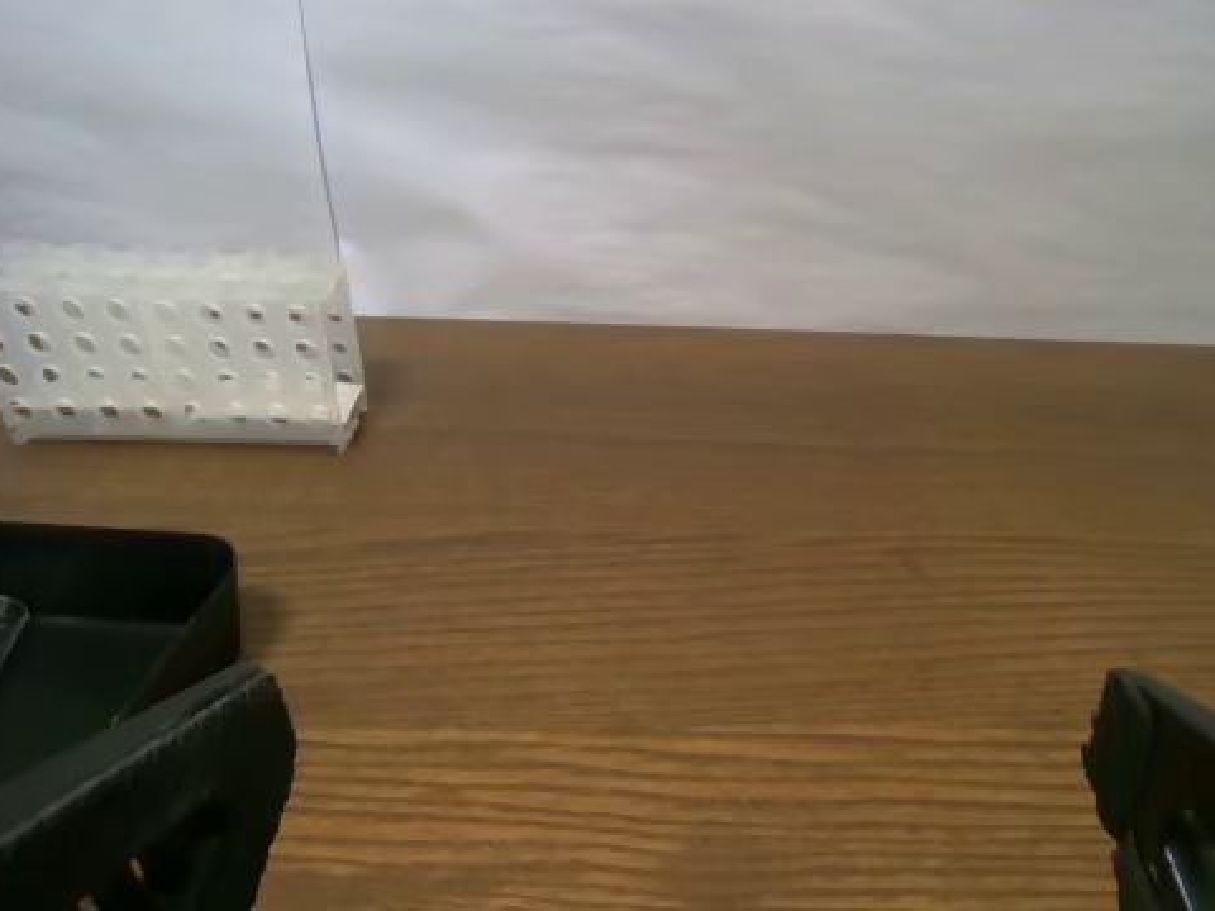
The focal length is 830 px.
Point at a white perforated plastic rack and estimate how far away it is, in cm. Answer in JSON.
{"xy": [137, 342], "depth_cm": 42.1}
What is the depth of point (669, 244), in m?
0.60
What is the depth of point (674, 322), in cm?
63.8
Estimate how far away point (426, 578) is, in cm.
37.4
